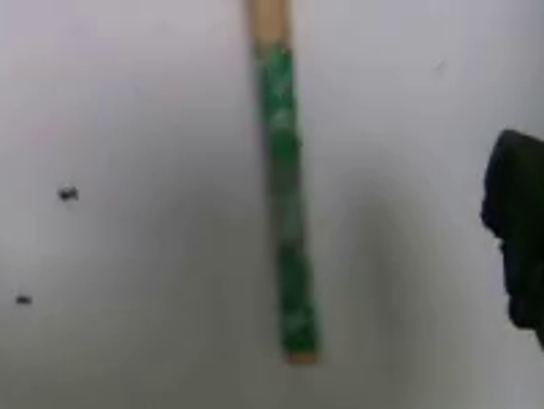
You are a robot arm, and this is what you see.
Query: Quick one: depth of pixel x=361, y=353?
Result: 23.4 centimeters
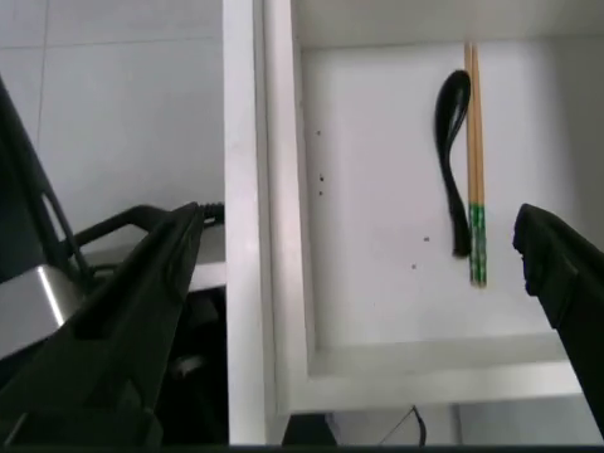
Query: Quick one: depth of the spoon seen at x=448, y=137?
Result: 37.6 centimeters
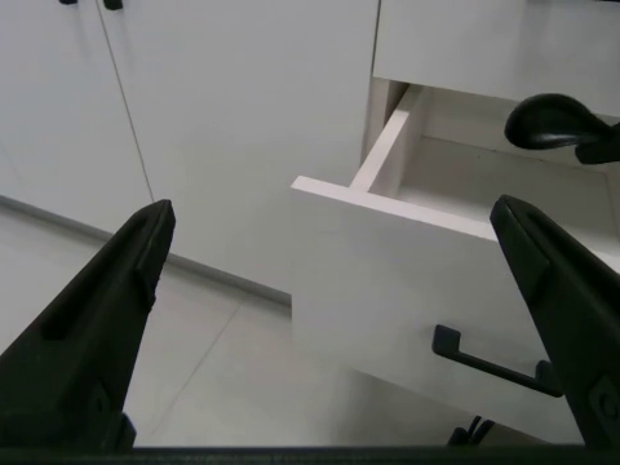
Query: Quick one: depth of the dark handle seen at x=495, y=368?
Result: 33.5 centimeters
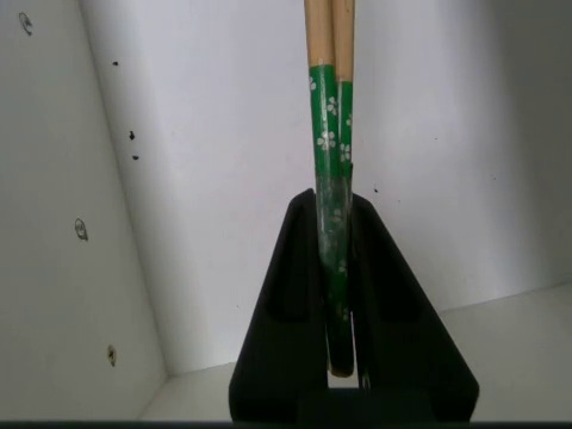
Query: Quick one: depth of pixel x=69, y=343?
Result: 16.3 centimeters
